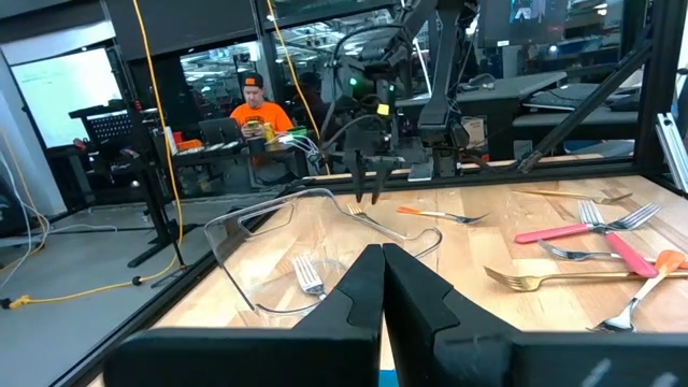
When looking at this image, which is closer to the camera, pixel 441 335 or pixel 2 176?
pixel 441 335

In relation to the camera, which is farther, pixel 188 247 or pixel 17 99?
pixel 17 99

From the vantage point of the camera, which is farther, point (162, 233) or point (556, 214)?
point (162, 233)

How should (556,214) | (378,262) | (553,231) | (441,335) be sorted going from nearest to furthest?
(441,335), (378,262), (553,231), (556,214)

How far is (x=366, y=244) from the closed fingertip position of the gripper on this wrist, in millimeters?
437

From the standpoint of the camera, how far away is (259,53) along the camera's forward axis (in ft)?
11.290

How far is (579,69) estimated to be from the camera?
3120 millimetres

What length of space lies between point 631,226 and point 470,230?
8.21 inches

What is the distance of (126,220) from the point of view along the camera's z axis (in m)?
3.793

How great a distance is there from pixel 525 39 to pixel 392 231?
34.56 inches

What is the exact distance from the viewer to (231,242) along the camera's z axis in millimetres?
603

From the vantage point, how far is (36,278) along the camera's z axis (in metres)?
2.761

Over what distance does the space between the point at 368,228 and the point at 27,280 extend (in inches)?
135.42

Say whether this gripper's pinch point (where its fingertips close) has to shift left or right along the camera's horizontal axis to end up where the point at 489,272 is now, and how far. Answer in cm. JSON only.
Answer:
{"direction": "right", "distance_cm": 15.6}

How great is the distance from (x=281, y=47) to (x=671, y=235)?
356.9cm

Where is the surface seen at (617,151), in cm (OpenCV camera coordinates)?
(61.6, -10.5, 78.5)

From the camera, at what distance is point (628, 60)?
1.967 feet

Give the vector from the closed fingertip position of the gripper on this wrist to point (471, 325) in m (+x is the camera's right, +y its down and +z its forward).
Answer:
(0.011, 0.003, -0.051)

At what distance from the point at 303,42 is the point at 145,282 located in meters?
2.580

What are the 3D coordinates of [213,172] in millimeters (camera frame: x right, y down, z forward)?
(-1429, -260, 3711)

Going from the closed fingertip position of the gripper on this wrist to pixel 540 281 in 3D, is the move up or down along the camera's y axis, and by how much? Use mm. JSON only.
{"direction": "down", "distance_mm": 75}

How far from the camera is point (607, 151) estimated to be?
2.694 ft

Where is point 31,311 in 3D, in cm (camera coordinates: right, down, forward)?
(-208.4, 75.5, 227.8)

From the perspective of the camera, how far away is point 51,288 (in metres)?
2.548

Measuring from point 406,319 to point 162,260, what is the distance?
3052mm

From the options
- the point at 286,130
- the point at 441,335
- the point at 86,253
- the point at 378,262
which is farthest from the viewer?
the point at 86,253

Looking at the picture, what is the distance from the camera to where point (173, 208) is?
11.175 ft
